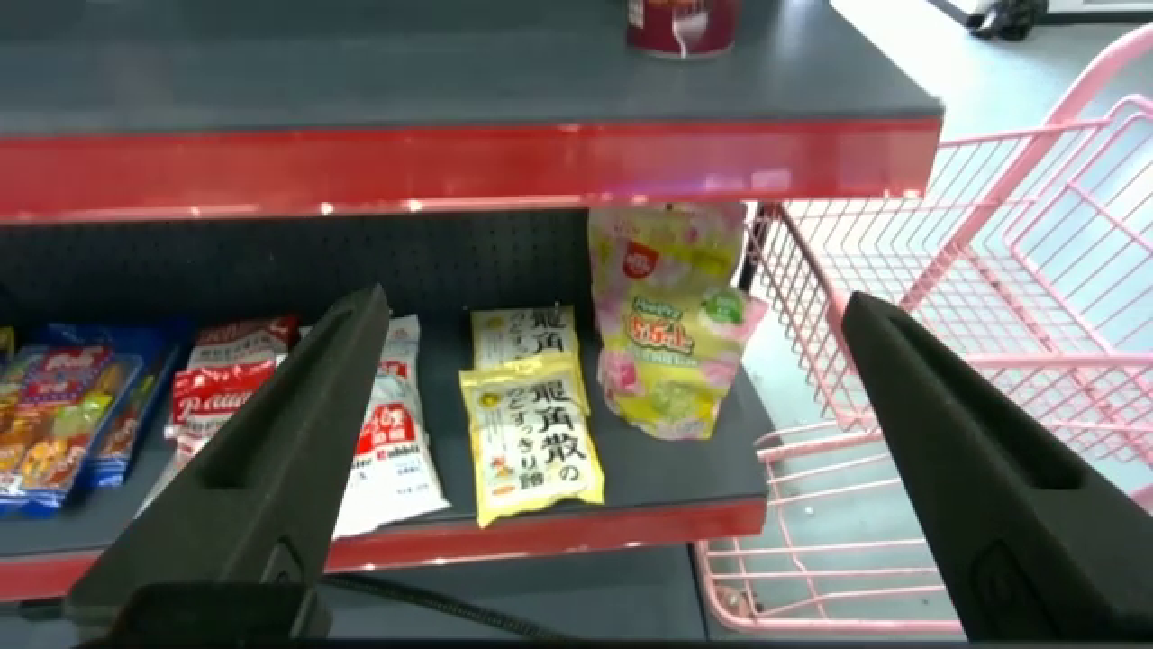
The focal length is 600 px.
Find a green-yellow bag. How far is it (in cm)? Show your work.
Location: (676, 316)
Endpoints: (597, 327), (762, 315)
Size in pixels = √((762 - 597)² + (327 - 315)²) = 165 px
Real size ≈ 16.3 cm
Depth = focal length × real size / size in pixels = 600 × 16.3 / 165 = 59.3 cm
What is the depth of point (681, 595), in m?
0.867
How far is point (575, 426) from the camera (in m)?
0.609
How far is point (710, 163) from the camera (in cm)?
29.2
